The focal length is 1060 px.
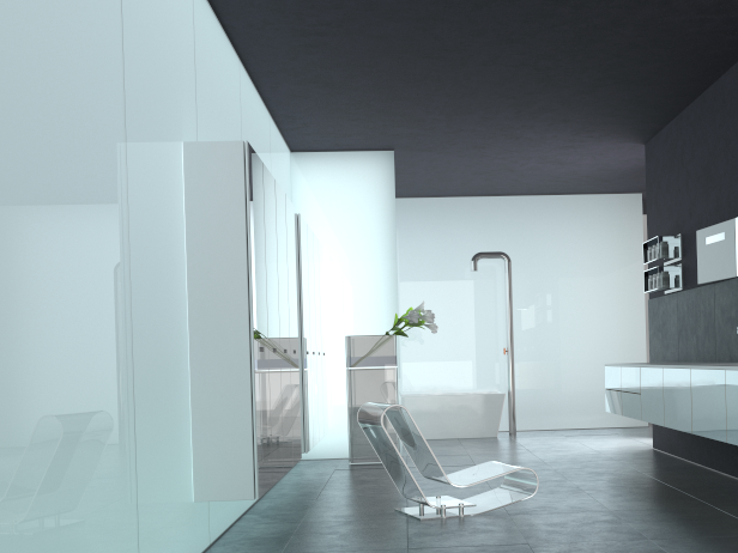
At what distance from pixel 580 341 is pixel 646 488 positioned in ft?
25.8

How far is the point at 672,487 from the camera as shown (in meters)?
9.04

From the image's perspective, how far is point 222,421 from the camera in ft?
21.6

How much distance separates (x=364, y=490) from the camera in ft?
32.1

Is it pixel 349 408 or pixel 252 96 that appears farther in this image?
pixel 349 408

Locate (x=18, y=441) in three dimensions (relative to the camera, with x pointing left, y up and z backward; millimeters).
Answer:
(1191, -566, -3712)

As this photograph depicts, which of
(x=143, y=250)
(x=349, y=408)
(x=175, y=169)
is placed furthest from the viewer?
(x=349, y=408)

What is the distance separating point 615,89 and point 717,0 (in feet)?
8.43

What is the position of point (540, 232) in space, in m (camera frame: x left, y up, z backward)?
(-2.75, 0.70, -16.95)

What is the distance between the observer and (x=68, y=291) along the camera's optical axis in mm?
4353

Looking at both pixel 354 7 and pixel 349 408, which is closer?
pixel 354 7

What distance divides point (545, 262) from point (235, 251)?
1086 cm

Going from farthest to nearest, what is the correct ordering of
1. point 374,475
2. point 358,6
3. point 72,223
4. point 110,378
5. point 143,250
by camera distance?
1. point 374,475
2. point 358,6
3. point 143,250
4. point 110,378
5. point 72,223

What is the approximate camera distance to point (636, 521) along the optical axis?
7.29 meters

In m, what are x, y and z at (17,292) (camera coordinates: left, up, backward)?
(1.20, -0.06, -3.79)

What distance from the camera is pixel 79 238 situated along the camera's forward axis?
4.53 m

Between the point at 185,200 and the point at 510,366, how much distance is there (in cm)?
1007

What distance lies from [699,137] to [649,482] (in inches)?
143

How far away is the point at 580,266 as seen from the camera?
16882 mm

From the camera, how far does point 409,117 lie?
37.9 feet

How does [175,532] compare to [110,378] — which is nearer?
[110,378]

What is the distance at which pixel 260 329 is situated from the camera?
22.8ft

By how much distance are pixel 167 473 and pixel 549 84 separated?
593cm
